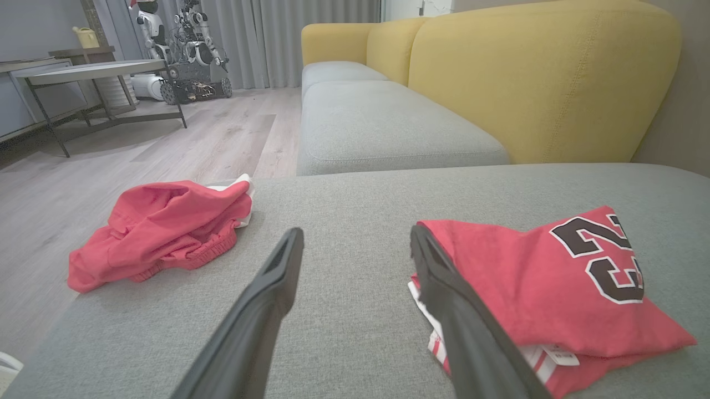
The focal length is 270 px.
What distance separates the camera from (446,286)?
0.08m

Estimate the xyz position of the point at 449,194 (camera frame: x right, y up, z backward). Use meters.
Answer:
(0.141, 0.025, -0.409)

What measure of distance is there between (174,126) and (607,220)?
2538mm

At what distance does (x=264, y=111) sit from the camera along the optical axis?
95.78 inches

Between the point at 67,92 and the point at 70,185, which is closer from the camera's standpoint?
the point at 70,185

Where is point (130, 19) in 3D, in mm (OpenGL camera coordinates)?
(-2480, 2114, -2819)

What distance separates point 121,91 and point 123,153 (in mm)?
1397

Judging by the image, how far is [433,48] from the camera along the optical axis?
4.028 ft

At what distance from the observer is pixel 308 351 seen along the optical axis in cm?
21.8

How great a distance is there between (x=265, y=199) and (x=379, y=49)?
6.952ft

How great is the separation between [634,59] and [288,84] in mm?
3580

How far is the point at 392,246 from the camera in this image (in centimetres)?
31.2

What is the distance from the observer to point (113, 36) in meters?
2.84

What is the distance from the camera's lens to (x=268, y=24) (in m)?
3.15

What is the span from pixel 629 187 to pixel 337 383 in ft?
1.82

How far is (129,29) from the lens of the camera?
286.6 centimetres

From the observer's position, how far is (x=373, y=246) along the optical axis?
31.3 centimetres

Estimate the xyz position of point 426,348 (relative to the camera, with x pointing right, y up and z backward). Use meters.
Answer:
(0.058, -0.112, -0.219)

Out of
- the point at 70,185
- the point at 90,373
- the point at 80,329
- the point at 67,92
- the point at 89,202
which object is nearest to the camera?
the point at 90,373

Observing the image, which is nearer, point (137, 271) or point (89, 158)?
point (137, 271)

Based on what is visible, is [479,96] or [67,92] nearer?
[479,96]

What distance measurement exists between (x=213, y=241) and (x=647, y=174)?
0.75m

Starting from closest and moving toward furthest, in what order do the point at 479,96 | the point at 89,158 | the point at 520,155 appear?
the point at 520,155 < the point at 479,96 < the point at 89,158
